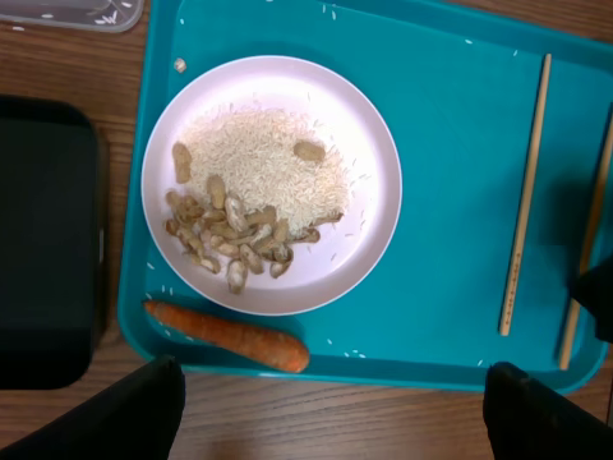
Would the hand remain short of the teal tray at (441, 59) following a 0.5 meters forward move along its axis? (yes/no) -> No.
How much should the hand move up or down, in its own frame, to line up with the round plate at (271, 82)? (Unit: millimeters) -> 37 millimeters up.
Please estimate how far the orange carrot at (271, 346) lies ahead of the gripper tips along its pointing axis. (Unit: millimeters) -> 164 millimeters.
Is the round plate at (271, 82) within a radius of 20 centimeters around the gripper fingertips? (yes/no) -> No.
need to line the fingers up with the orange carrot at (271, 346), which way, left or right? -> Left.
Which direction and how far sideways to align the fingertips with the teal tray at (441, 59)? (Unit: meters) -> 0.084 meters right.
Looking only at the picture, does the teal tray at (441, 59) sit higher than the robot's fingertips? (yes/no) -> Yes.
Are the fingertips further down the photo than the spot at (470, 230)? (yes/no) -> Yes.
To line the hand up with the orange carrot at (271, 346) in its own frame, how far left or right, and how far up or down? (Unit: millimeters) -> 47 millimeters left / 137 millimeters down.
